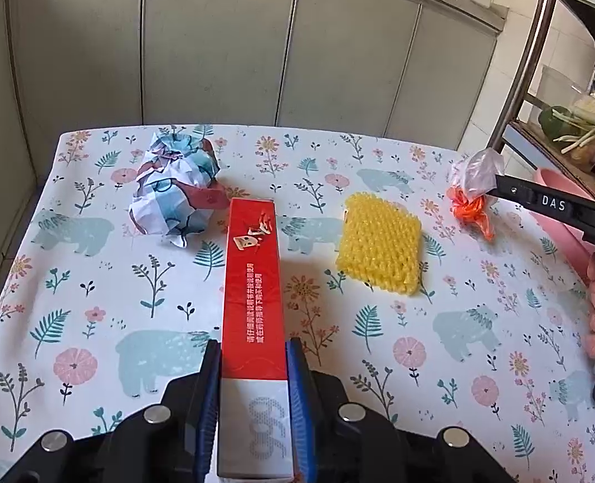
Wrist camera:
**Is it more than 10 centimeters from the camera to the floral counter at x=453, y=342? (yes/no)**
Yes.

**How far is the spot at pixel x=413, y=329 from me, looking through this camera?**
20 centimeters.

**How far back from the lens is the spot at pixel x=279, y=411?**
10 centimeters.

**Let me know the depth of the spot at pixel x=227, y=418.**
9 centimeters.

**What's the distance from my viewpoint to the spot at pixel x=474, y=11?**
86 centimeters.

